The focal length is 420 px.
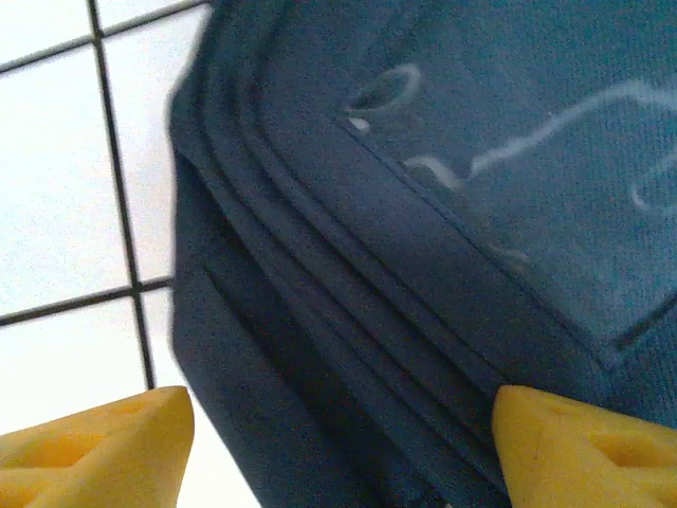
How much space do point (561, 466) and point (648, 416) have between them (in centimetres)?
4.5

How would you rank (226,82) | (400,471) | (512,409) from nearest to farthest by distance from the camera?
(512,409) < (400,471) < (226,82)

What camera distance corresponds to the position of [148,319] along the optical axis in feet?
0.485

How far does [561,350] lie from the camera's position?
4.20 inches

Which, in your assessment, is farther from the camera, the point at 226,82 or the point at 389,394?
the point at 226,82

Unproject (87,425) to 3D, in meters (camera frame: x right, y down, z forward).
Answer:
(-0.043, 0.029, 0.072)

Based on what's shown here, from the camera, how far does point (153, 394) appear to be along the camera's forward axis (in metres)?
0.085

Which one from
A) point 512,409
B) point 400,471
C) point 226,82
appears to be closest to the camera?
point 512,409

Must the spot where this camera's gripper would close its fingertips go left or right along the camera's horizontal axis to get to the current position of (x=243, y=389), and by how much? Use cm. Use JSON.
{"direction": "left", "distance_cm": 2.8}

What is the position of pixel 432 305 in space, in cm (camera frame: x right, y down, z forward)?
(2.6, 1.4, 11.6)

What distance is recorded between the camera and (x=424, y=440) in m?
0.106

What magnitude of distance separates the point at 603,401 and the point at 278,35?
0.468 feet

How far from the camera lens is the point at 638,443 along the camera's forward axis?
0.070 m

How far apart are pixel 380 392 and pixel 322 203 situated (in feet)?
0.185

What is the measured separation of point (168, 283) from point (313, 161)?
0.221ft

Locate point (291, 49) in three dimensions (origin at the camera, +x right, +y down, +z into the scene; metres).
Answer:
(-0.015, -0.068, 0.136)

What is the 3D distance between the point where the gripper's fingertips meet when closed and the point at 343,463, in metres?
0.026

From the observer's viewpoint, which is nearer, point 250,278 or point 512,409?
point 512,409

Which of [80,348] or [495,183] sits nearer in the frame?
[495,183]

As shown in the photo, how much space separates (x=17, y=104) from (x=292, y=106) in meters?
0.118

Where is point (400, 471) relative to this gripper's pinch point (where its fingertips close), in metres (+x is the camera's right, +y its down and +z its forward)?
(0.015, 0.022, 0.015)

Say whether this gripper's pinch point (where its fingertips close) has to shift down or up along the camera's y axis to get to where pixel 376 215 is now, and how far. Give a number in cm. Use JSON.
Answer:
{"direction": "up", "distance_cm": 4.6}

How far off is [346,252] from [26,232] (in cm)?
12.9

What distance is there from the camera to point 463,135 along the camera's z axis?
0.400ft

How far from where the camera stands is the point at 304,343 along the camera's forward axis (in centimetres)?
12.1

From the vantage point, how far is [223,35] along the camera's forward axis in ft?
0.470

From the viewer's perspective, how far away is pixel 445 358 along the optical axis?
113 mm
